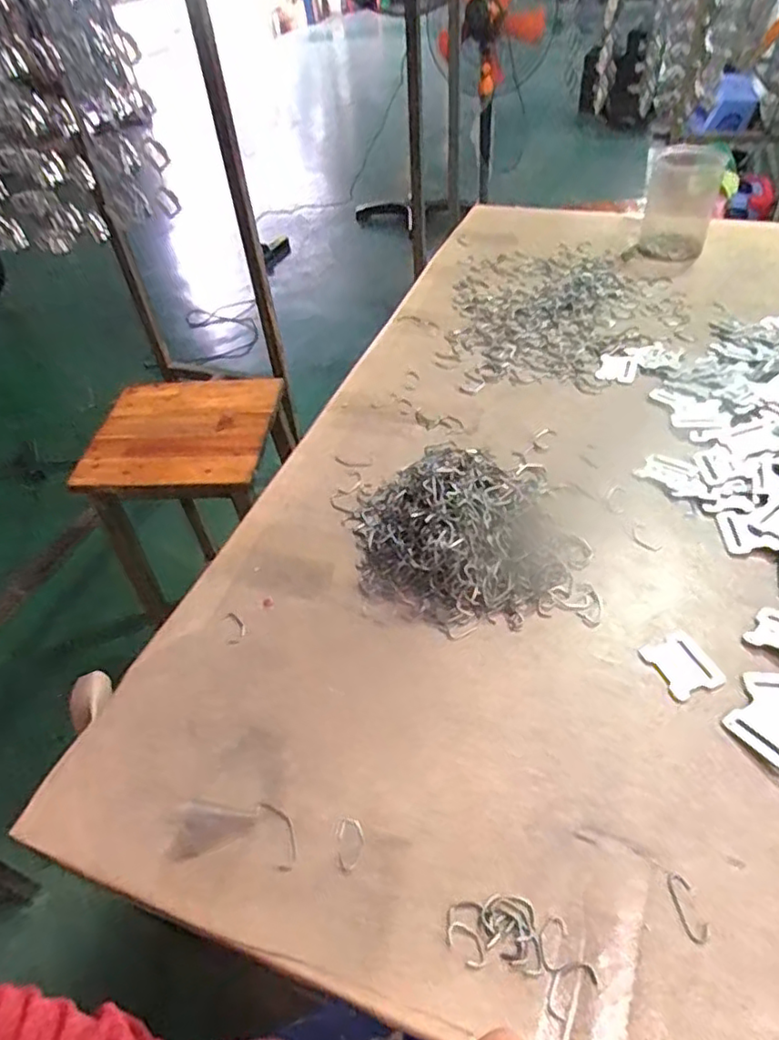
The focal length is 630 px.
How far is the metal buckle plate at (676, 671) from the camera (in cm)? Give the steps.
Opposite edges: (667, 635), (713, 691)
Real size ≈ 5.7 cm
Size in the image = sqrt((713 - 667)^2 + (691 - 635)^2) = 72 px
Depth = focal length * real size / size in the image = 630 * 5.7 / 72 = 49.9 cm
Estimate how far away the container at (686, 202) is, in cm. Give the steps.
Opposite edges: (693, 144), (671, 262)
Real size ≈ 18.5 cm
Size in the image = sqrt((693 - 671)^2 + (262 - 144)^2) = 120 px
Depth = focal length * real size / size in the image = 630 * 18.5 / 120 = 97.1 cm
